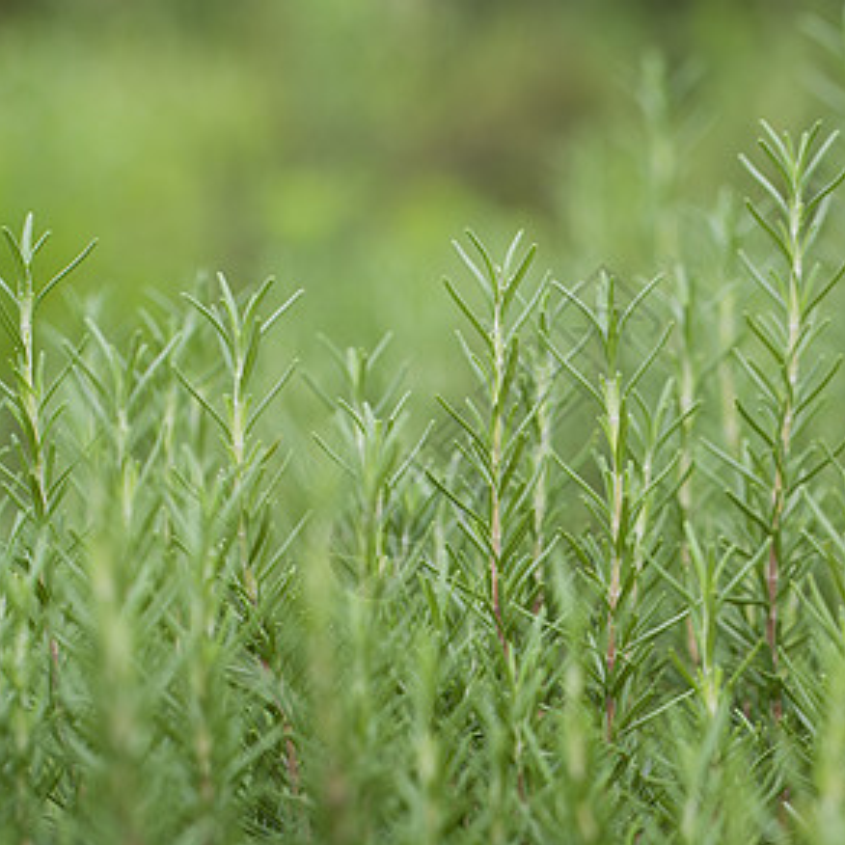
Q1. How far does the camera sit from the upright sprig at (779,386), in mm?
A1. 607 millimetres

